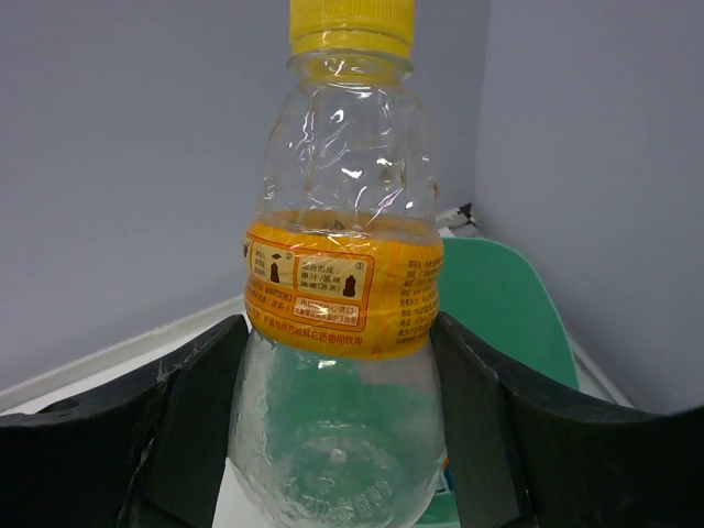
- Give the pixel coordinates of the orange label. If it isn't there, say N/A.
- column 343, row 290
